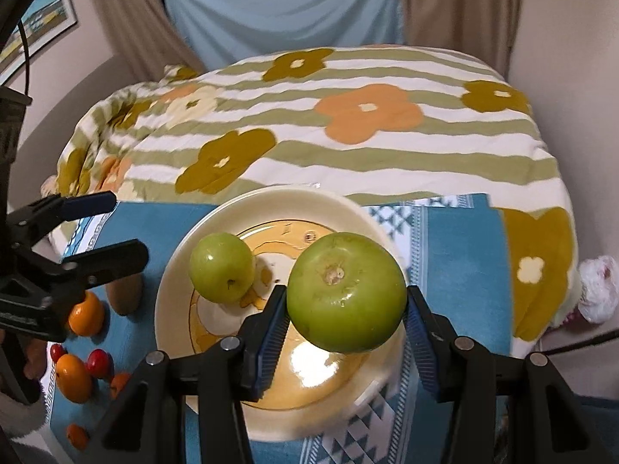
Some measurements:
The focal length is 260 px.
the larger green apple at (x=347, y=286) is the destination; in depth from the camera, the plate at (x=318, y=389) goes closer
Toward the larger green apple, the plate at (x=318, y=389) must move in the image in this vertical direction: up.
